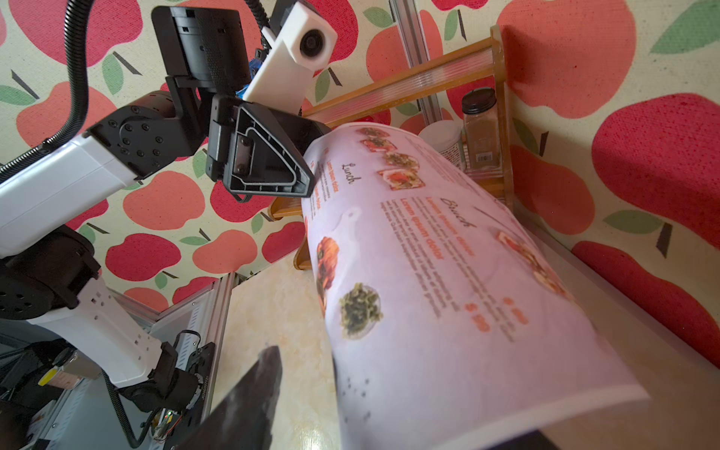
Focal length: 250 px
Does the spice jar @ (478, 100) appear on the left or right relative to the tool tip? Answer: Right
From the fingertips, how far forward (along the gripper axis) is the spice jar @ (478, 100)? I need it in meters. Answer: Roughly 0.312 m
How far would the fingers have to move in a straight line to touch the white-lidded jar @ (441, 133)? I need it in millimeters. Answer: Roughly 359 mm
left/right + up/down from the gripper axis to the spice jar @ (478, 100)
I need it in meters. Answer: Right by 0.156 m, up by 0.067 m
